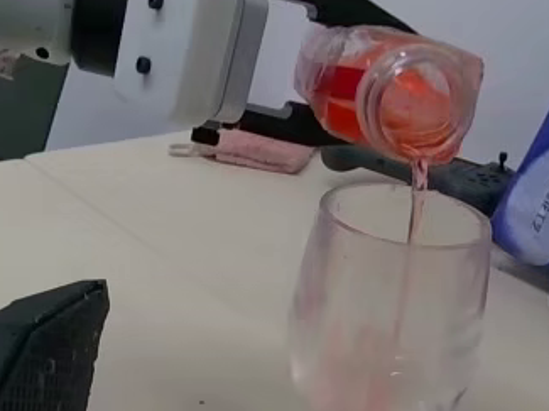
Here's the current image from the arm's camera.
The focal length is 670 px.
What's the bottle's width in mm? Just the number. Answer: 41
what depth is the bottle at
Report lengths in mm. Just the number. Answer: 219
